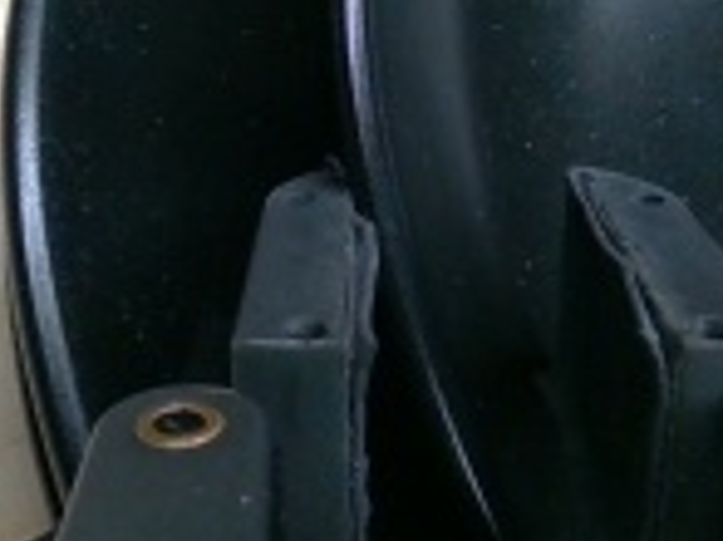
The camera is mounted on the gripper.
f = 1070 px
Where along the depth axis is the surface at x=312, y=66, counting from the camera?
0.109 meters
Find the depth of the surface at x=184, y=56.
0.095 meters
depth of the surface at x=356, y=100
0.097 meters
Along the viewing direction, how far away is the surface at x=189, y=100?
0.094 meters
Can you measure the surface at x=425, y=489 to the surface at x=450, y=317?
0.015 meters
